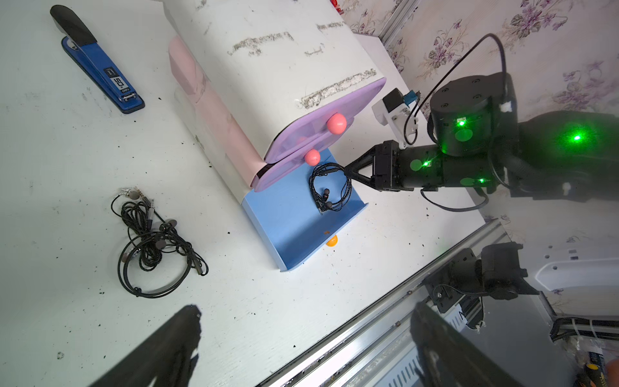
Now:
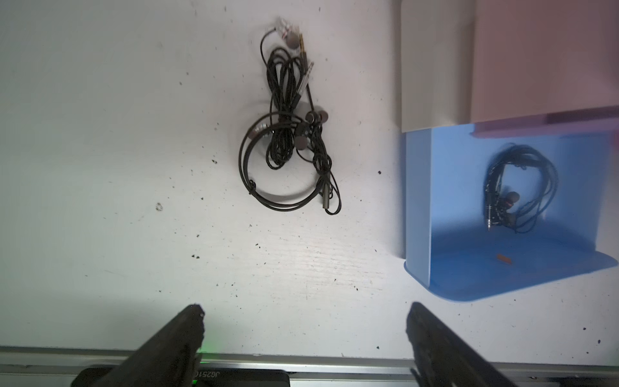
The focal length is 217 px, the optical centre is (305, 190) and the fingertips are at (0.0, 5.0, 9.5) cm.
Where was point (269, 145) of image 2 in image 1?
[139, 258]
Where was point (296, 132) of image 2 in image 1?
[155, 240]
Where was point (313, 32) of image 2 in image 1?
[147, 185]
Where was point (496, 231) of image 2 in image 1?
[326, 214]
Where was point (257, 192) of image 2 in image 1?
[144, 293]
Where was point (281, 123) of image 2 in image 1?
[143, 240]
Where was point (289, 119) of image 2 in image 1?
[148, 236]
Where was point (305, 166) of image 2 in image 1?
[174, 257]
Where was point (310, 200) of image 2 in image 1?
[187, 275]
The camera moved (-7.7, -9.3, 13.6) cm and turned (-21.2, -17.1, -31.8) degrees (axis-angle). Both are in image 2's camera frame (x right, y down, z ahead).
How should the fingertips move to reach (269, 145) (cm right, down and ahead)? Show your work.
Same point in image 1: (139, 258)
Lens distortion: small, but non-square pixels can throw off triangulation
Estimated depth ~ 19.0 cm
Right of the camera ~ -3.2 cm
Down from the camera ~ -3.7 cm
From the fingertips = (right, down, depth) - fingertips = (-3.2, -3.7, 19.0) - (0.0, 5.0, 9.5) = (-3.2, -8.7, 9.5) cm
Between the fingers? no
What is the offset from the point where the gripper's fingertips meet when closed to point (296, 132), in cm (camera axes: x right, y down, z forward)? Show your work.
Same point in image 1: (155, 240)
Lens distortion: small
Without the rotation = (155, 240) rotated by (21.2, 17.1, 31.8) degrees = (247, 99)
Parallax in x = 247 - 296 = -49 px
Pixels from centre = 247 - 305 = -58 px
Depth = (focal length * move right - pixels from centre * move ahead) / parallax = (217 * (-7.7) - (-58) * 13.6) / (-49) = (-1670.9 - (-788.8)) / (-49) = -882.1 / (-49) = 18.0 cm
Right of the camera ~ -0.7 cm
Down from the camera ~ -4.6 cm
From the fingertips = (right, down, depth) - fingertips = (-0.7, -4.6, 18.0) - (0.0, 5.0, 9.5) = (-0.7, -9.6, 8.5) cm
Between the fingers? no
